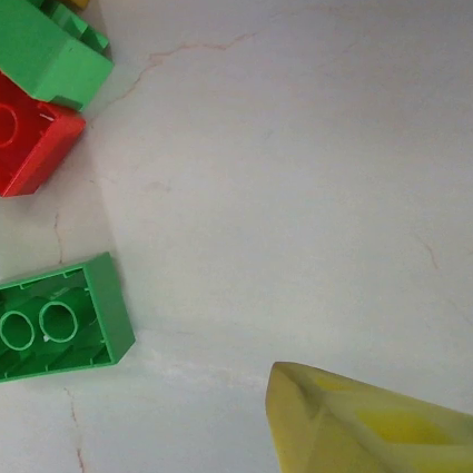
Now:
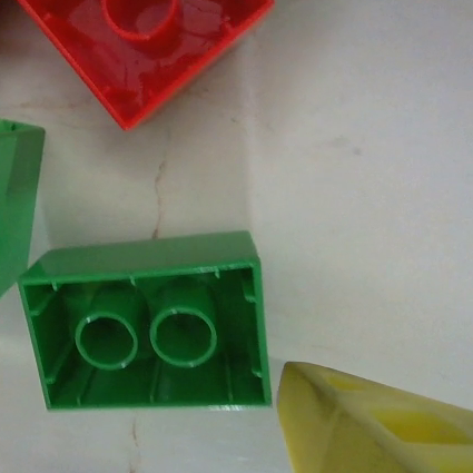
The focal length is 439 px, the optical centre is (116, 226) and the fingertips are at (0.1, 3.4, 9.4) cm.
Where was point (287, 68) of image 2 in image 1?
[115, 144]
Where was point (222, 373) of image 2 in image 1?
[88, 345]
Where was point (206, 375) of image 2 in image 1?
[80, 348]
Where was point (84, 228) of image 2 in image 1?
[19, 263]
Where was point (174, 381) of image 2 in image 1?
[61, 355]
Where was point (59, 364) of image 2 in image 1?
[0, 351]
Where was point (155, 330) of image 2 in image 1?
[42, 319]
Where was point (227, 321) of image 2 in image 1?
[92, 311]
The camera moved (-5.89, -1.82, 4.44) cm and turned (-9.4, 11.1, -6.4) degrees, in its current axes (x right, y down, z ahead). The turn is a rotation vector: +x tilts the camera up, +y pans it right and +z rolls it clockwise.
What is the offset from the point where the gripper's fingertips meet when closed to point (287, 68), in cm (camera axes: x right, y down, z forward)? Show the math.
In image 1: (115, 144)
Lens distortion: small
With the camera's turn undone = (115, 144) rotated by (9.4, -11.1, 6.4) degrees = (41, 60)
Shift in x = 41 − 287 = -246 px
Pixels from centre = 41 − 116 = -75 px
Depth = (focal length × move right − pixels from centre × move ahead) / shift = (439 × (-5.89) − (-75) × 4.44) / (-246) = (-2585.71 − (-333)) / (-246) = -2252.71 / (-246) = 9.2 cm
Right of the camera = (x − centre x) × depth / focal length = (287 − 116) × 9.2 / 439 = 3.6 cm
Down from the camera = (y − centre y) × depth / focal length = (68 − 226) × 9.2 / 439 = -3.3 cm
From the fingertips = (right, down, depth) − fingertips = (3.6, -3.3, 9.2) − (0.1, 3.4, 9.4) = (3.5, -6.7, -0.2) cm
Between the fingers? no
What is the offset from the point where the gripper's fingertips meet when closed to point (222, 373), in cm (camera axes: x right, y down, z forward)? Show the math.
In image 1: (88, 345)
Lens distortion: small
With the camera's turn undone = (88, 345) rotated by (9.4, -11.1, 6.4) degrees = (-7, 264)
Shift in x = -7 − 222 = -229 px
Pixels from centre = -7 − 116 = -123 px
Depth = (focal length × move right − pixels from centre × move ahead) / shift = (439 × (-5.89) − (-123) × 4.44) / (-229) = (-2585.71 − (-546.12)) / (-229) = -2039.59 / (-229) = 8.9 cm
Right of the camera = (x − centre x) × depth / focal length = (222 − 116) × 8.9 / 439 = 2.1 cm
Down from the camera = (y − centre y) × depth / focal length = (373 − 226) × 8.9 / 439 = 3.0 cm
From the fingertips = (right, down, depth) − fingertips = (2.1, 3.0, 8.9) − (0.1, 3.4, 9.4) = (2.0, -0.4, -0.5) cm
Between the fingers? maybe
